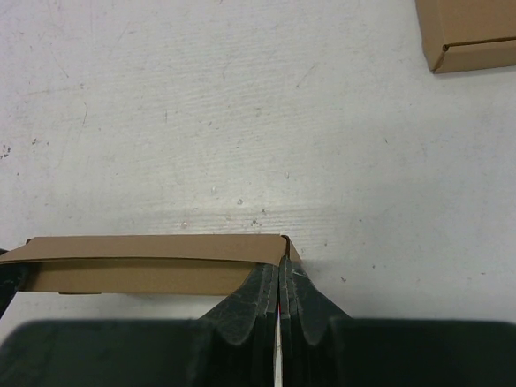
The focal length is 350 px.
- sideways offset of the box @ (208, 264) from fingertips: 2.9 cm left
